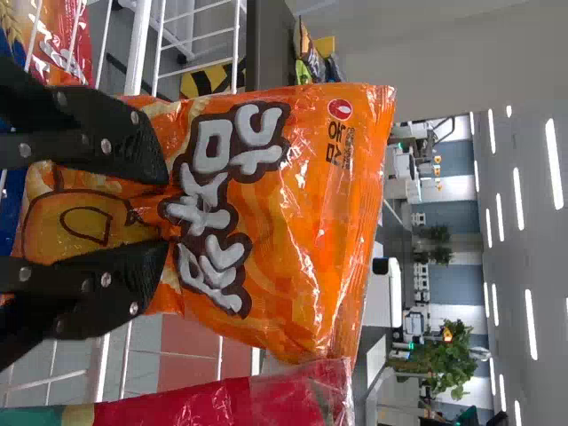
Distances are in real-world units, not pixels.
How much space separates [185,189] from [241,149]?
0.034 m

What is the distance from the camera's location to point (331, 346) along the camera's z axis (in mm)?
164

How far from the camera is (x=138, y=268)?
14.6 centimetres

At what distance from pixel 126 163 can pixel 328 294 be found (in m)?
0.103

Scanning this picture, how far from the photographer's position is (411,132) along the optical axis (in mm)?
7644

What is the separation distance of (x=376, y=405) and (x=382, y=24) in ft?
18.262

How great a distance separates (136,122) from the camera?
5.57 inches

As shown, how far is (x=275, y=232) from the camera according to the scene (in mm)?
155

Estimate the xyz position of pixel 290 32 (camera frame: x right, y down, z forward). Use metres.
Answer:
(0.009, -0.572, 1.112)

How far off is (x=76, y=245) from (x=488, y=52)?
5.256 feet

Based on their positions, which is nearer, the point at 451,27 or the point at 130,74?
the point at 130,74

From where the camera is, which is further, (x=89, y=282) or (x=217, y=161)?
(x=217, y=161)

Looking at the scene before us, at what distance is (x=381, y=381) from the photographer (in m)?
5.794

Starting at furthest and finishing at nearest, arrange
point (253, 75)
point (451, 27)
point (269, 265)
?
1. point (451, 27)
2. point (253, 75)
3. point (269, 265)

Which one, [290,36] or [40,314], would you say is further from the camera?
[290,36]

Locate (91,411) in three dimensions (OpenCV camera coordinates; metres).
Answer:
(-0.093, 0.095, 0.164)

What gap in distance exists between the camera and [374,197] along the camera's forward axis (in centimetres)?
18.6

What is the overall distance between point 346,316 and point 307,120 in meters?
0.097

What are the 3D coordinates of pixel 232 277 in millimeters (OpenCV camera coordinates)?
(-26, 31, 163)

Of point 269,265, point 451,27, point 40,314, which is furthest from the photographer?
point 451,27

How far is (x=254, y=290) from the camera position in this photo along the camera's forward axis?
6.34 inches

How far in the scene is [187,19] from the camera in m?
1.707
